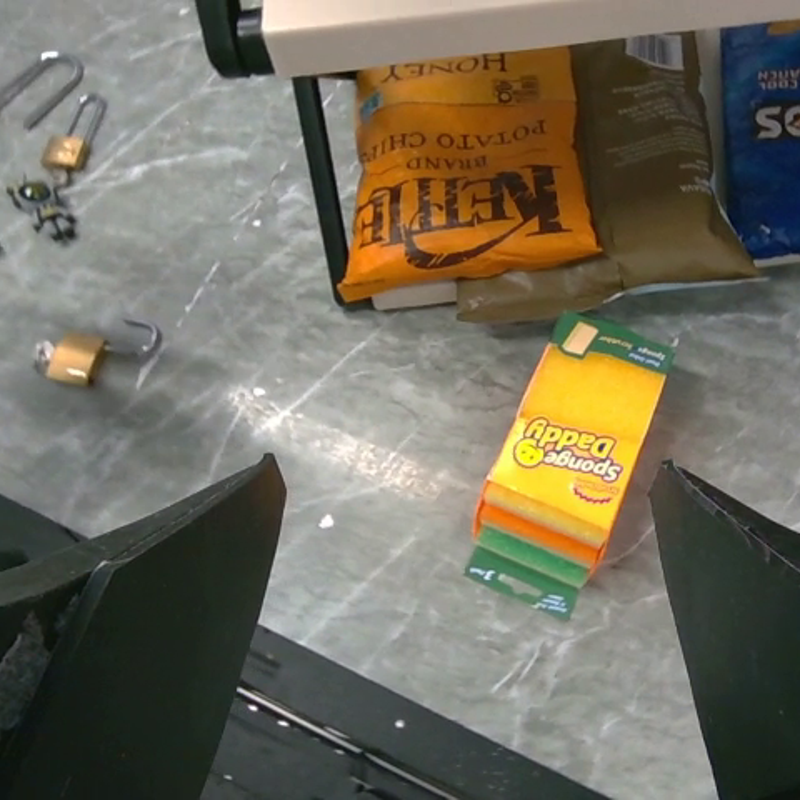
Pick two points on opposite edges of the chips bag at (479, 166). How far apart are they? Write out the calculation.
Real size ≈ 14.6 cm
Edge pixels: (359, 185), (575, 152)
Size in pixels = √((575 - 359)² + (185 - 152)²) = 219 px
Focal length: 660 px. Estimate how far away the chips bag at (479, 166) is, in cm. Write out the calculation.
Distance = focal length × real size / size in pixels = 660 × 14.6 / 219 = 44.0 cm
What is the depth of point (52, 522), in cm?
43.4
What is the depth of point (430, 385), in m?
0.45
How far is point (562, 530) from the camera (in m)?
0.35
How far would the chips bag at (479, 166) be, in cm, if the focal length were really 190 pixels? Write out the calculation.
Distance = focal length × real size / size in pixels = 190 × 14.6 / 219 = 12.7 cm
